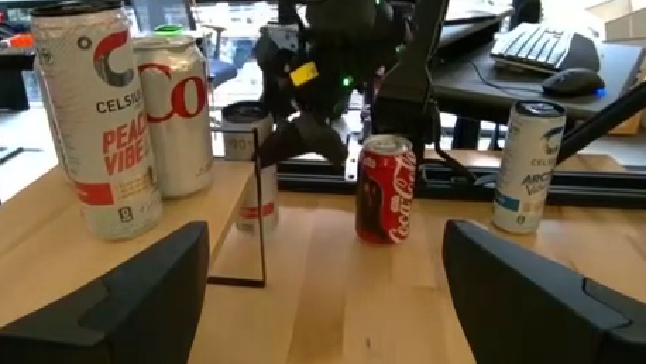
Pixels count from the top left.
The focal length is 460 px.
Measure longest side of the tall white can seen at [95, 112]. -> 15.8 cm
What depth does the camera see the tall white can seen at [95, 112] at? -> 28.0 cm
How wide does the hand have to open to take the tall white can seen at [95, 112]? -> 6.1 cm
